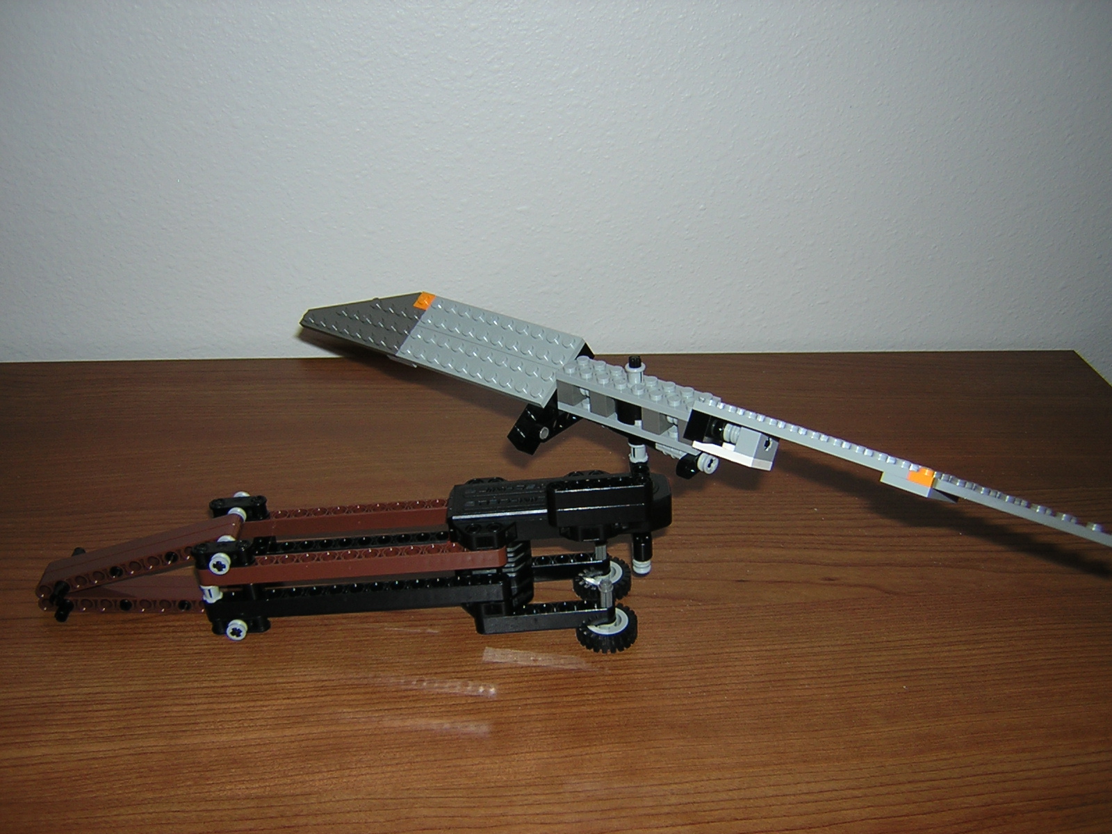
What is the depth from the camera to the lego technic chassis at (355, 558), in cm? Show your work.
Edges: (39, 602), (650, 558)
Actual size across the view ≈ 23.9 cm
Size in the image = √((650 − 39)² + (602 − 558)²) = 613 px
Focal length ≈ 1160 px
Depth = focal length × actual size / size in the image = 1160 × 23.9 / 613 = 45.2 cm
